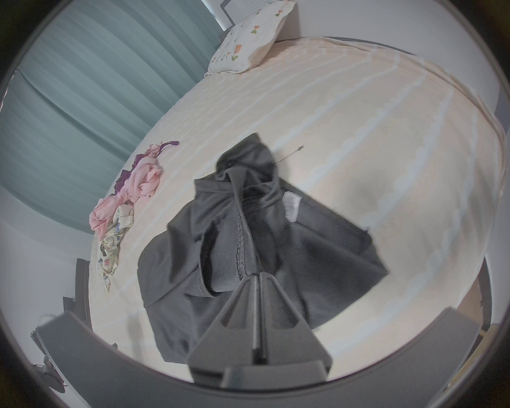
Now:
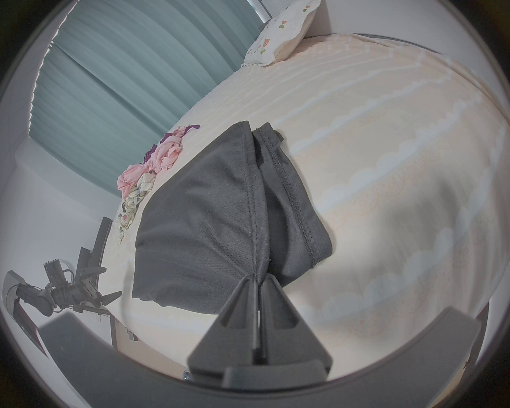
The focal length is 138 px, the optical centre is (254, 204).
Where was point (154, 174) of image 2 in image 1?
[131, 204]
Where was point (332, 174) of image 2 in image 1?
[379, 184]
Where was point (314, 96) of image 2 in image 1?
[322, 105]
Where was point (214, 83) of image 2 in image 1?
[176, 96]
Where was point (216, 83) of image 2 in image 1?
[178, 95]
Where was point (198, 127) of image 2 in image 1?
[177, 143]
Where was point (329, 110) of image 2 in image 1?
[346, 120]
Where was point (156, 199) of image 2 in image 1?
[159, 241]
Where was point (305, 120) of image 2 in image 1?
[327, 131]
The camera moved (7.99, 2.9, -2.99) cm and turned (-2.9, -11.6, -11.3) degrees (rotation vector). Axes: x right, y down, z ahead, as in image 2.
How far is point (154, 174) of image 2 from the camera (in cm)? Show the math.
Match in image 1: (131, 204)
Lens distortion: too large to triangulate
Depth: about 48.3 cm
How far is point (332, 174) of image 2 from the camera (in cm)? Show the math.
Match in image 1: (379, 184)
Lens distortion: too large to triangulate
Depth: about 11.2 cm
